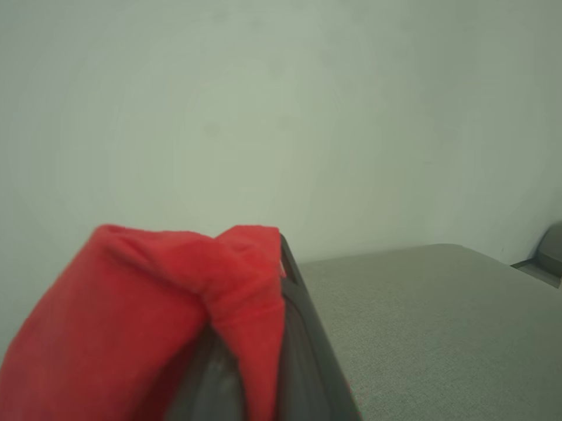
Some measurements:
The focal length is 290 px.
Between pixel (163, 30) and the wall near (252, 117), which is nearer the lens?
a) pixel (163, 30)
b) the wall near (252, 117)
a

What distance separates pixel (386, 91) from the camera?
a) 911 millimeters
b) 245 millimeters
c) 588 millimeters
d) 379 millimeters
c

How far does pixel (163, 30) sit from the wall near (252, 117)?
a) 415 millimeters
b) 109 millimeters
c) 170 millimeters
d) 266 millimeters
c

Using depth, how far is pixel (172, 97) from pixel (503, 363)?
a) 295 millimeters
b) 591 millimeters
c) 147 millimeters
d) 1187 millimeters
b

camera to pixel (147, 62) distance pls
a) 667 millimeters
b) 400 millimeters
b

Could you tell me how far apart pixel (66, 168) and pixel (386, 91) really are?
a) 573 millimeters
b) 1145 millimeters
a

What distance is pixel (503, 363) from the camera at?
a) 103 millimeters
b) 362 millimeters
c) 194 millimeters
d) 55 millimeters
b

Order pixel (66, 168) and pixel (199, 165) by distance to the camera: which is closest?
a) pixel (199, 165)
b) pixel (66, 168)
b

